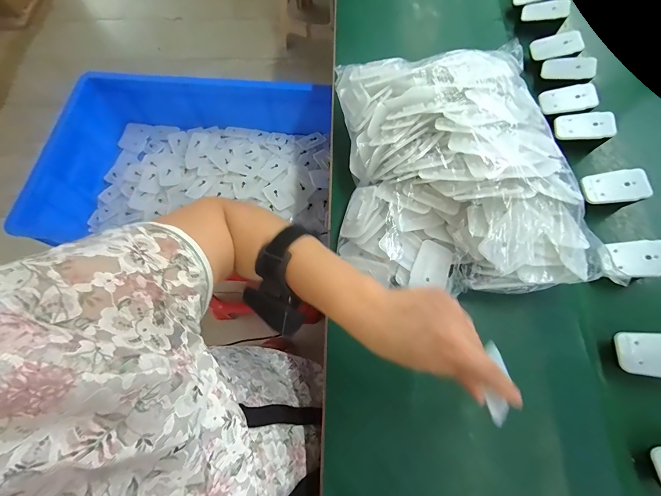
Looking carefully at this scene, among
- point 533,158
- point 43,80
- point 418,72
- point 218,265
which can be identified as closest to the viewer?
point 218,265

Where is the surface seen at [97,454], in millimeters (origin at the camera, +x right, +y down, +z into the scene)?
(-110, 98, 146)

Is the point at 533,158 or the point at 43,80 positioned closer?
the point at 533,158

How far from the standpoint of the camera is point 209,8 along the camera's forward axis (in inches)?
60.46

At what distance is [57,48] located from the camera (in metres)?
1.344

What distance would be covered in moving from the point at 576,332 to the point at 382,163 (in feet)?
1.012

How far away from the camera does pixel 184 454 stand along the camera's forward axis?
182mm

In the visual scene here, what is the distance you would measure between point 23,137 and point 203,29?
88.5 cm

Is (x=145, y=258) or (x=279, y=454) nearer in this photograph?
(x=145, y=258)

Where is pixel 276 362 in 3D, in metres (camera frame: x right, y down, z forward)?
(-0.086, 0.182, 0.492)

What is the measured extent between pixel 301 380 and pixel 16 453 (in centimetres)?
37.1

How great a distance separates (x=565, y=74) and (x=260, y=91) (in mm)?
547

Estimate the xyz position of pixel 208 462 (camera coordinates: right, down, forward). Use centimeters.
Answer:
(-8.0, 14.2, 20.4)

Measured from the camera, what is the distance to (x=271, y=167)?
67.4 centimetres

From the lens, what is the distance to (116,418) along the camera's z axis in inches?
6.17

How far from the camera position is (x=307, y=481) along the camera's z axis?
1.170 ft

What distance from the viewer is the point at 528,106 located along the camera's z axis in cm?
36.1

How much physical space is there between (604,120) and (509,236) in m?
0.253

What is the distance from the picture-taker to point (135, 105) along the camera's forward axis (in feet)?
2.321

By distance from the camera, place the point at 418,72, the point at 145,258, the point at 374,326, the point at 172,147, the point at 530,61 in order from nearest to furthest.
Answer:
the point at 145,258 → the point at 374,326 → the point at 418,72 → the point at 530,61 → the point at 172,147

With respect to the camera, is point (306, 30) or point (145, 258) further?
point (306, 30)

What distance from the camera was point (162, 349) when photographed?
192mm

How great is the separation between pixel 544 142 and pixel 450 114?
107 mm
